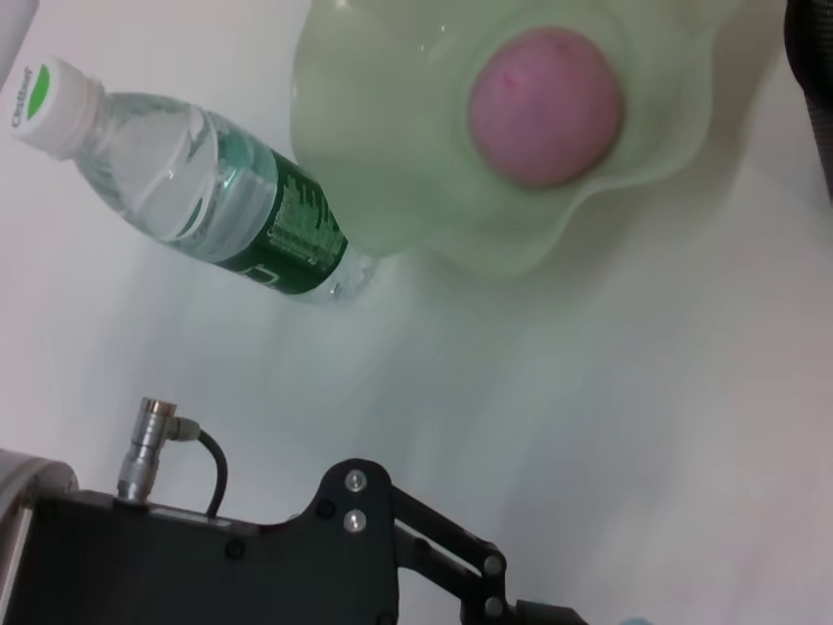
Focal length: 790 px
Q1. Scanning the image left to right, which of the bottle @ x=210, y=182 or the peach would the arm reach last?
A1. the peach

Q2. Which would a vertical shutter slit moving right-to-left across the frame expose last, the bottle @ x=210, y=182 or the peach?
A2. the bottle

